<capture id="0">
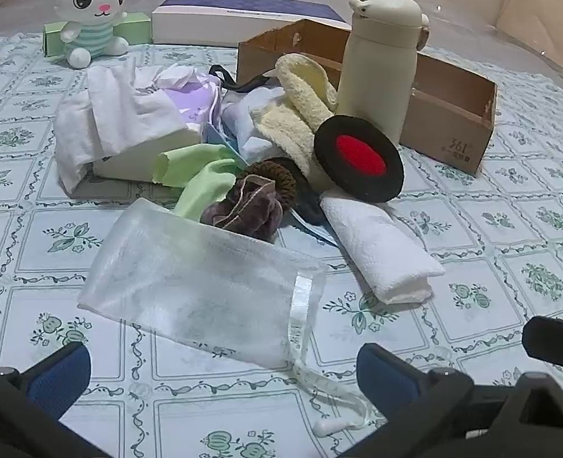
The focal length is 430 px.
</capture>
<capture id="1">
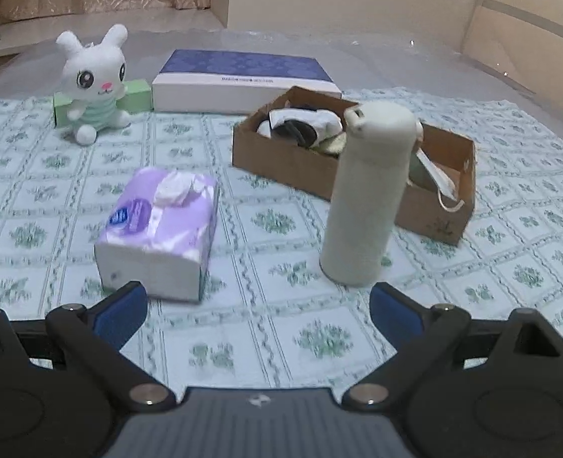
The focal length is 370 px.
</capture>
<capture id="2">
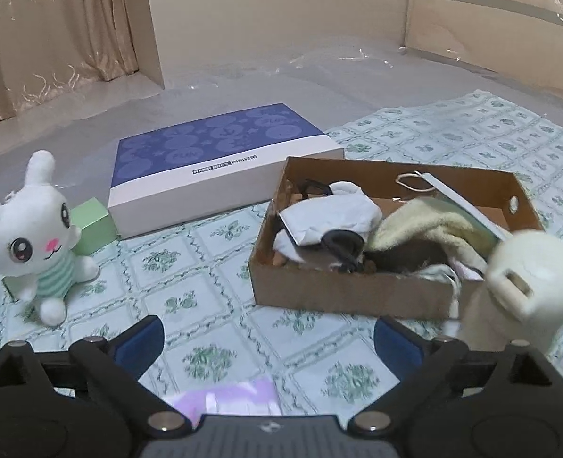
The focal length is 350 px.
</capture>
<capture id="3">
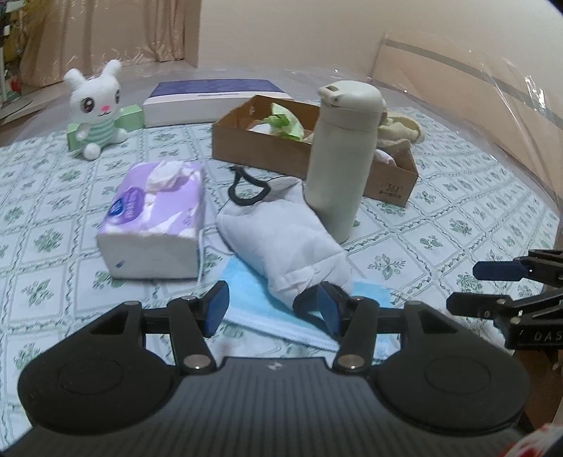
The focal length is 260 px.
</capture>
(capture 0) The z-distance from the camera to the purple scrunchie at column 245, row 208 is 28 cm.
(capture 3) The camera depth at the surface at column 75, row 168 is 38 cm.
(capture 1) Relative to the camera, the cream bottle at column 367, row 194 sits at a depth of 32 cm.
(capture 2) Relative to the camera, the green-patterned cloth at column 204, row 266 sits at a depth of 42 cm.
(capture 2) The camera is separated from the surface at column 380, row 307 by 33 cm.
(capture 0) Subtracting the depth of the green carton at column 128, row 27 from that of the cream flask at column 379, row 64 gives -30 cm.
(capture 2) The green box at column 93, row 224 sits 44 cm from the camera.
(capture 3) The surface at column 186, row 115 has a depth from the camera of 54 cm.
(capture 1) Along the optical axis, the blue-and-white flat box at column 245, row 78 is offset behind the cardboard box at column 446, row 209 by 25 cm.
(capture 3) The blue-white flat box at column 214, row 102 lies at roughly 54 cm from the camera.
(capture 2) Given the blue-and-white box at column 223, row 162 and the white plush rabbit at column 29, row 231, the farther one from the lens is the blue-and-white box.
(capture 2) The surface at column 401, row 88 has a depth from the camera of 93 cm.
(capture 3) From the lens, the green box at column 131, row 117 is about 50 cm away.
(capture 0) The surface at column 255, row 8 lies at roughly 72 cm from the camera.
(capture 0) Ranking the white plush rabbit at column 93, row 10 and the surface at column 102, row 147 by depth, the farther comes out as the white plush rabbit at column 93, row 10.
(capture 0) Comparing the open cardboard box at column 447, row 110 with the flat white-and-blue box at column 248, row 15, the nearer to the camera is the open cardboard box.
